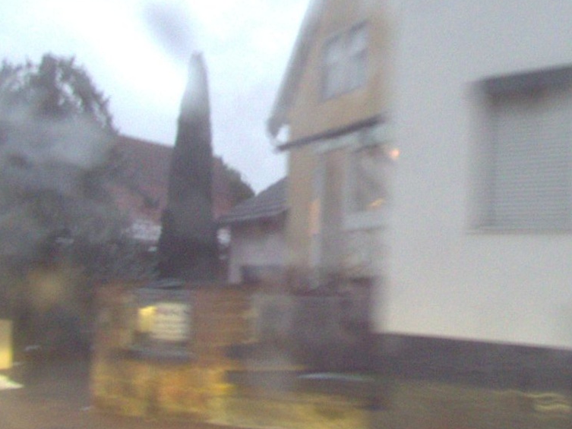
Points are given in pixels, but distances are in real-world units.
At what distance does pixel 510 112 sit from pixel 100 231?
50.6 feet

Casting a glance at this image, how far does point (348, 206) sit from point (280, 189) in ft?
23.7

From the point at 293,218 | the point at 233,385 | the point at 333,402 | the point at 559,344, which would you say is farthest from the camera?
the point at 293,218

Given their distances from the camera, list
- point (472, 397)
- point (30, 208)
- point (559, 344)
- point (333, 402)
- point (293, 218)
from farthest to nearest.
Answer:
point (30, 208) > point (293, 218) > point (333, 402) > point (472, 397) > point (559, 344)

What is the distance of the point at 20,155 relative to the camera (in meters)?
19.2

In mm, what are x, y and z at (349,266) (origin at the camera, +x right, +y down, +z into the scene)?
(1021, 797, 11923)

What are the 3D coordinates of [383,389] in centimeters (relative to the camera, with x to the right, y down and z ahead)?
(94, 162, 708)

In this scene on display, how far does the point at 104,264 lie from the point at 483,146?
46.5 feet

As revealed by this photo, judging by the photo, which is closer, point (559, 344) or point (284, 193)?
point (559, 344)

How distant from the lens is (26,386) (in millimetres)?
12689

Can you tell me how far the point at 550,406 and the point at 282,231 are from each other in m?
12.0

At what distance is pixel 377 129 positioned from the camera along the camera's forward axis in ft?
36.1

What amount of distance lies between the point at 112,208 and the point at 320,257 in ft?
25.8

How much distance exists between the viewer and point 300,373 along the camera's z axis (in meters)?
8.73

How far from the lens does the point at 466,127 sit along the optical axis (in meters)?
6.67

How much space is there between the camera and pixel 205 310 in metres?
8.89

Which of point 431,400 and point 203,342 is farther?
point 203,342

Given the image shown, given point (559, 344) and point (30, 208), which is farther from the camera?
point (30, 208)

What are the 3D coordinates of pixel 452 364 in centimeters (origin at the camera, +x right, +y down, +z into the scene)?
(148, 129, 653)

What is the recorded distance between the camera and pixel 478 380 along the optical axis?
639 centimetres

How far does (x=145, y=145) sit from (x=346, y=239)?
2444 centimetres

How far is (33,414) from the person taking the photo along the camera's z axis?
9.99m

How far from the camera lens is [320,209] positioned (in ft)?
42.8
